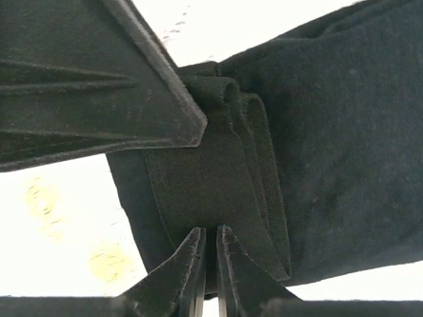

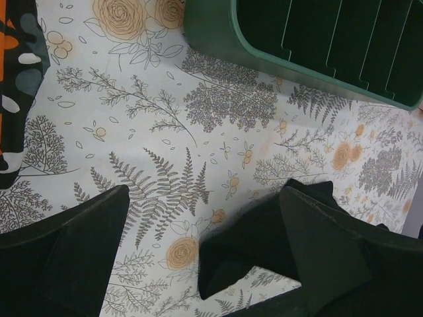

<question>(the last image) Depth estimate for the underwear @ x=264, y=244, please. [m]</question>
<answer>0.311 m</answer>
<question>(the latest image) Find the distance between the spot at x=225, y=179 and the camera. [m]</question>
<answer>0.291 m</answer>
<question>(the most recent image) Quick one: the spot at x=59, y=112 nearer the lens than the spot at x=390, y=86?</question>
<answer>yep</answer>
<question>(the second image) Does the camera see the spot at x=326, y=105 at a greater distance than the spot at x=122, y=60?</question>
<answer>yep</answer>
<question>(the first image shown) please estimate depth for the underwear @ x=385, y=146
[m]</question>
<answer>0.140 m</answer>
